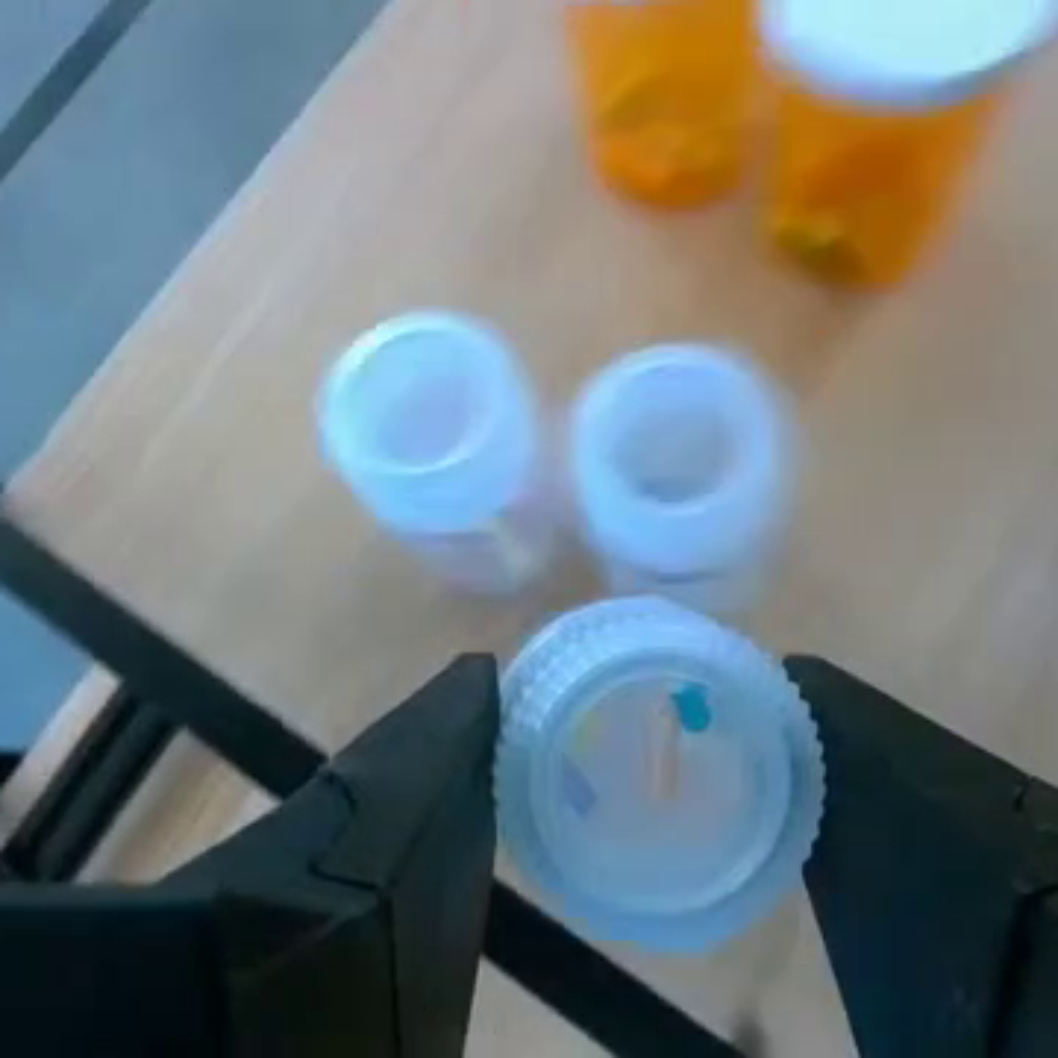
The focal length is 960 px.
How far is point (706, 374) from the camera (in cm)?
14.0
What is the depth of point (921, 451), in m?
0.196
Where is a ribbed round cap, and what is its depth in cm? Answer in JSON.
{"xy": [533, 771], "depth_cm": 9.3}
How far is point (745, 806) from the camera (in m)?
0.093
